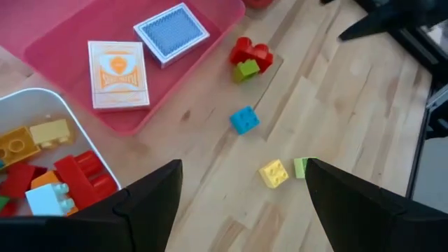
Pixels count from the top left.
Where does the white tray @ (29, 111) sit laterally compared with the fingertips in inches? Format: JSON Positive means right.
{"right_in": -8.4}
With 3 inches more along my pointing direction, would I still be short of the white tray @ (29, 111)? Format: JSON
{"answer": true}
